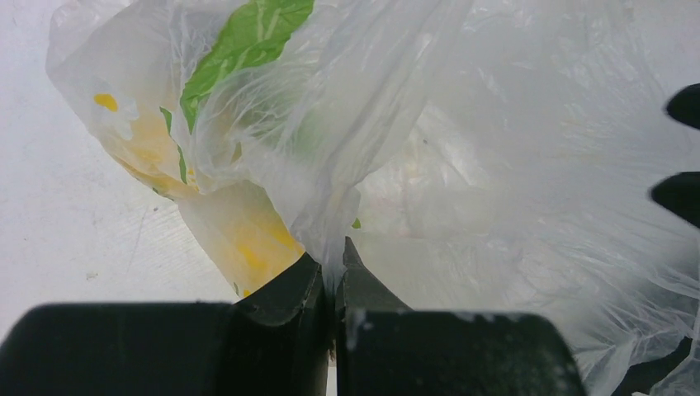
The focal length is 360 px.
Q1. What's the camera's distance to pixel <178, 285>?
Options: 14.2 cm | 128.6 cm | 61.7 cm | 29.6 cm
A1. 29.6 cm

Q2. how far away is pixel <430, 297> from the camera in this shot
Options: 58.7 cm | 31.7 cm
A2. 31.7 cm

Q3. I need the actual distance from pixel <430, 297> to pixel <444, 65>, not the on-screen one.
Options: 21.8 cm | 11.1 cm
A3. 21.8 cm

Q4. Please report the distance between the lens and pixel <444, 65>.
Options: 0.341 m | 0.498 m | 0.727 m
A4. 0.341 m

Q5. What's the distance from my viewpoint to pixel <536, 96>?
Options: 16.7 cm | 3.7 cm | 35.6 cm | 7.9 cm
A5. 35.6 cm

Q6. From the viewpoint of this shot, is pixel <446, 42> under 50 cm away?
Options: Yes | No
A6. Yes

